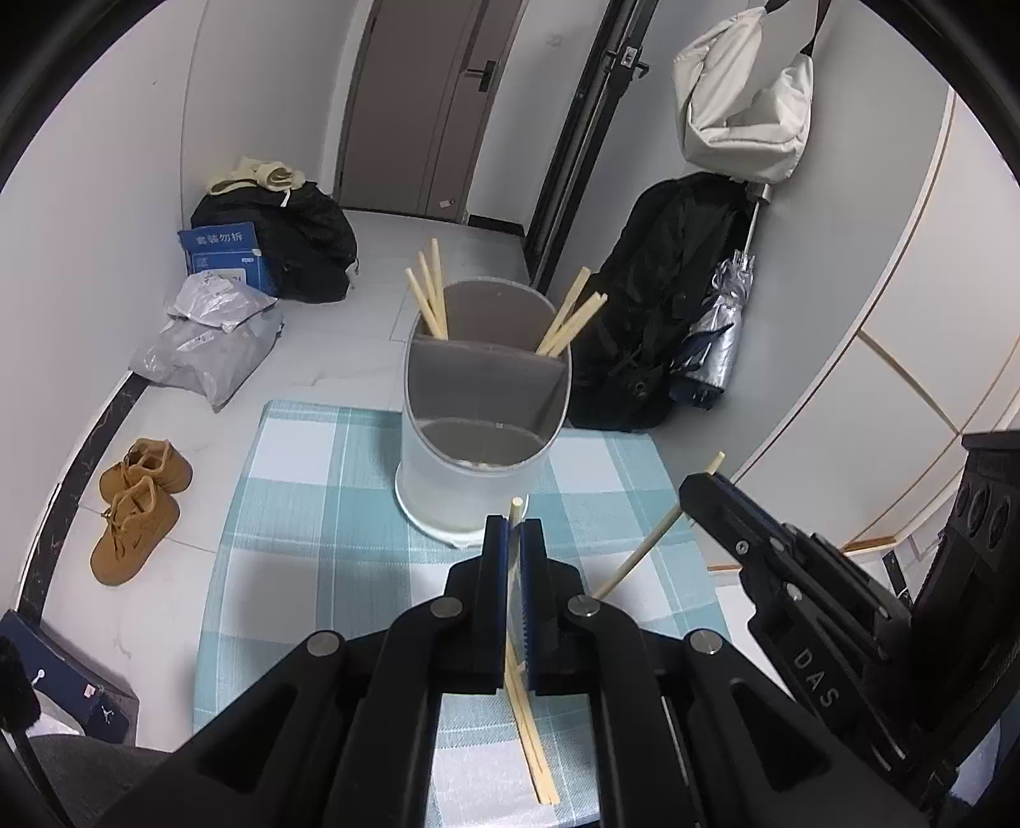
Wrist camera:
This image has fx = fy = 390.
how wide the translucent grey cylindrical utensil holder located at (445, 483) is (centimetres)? roughly 10.5 centimetres
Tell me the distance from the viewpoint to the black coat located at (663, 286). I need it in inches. roughly 18.0 inches
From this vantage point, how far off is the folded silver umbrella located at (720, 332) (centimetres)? roughly 44.2 centimetres
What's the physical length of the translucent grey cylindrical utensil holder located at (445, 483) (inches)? roughly 8.2 inches
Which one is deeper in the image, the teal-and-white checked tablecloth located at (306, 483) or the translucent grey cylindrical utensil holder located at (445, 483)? the teal-and-white checked tablecloth
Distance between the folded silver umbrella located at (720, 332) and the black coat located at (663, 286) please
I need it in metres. roughly 0.095 metres
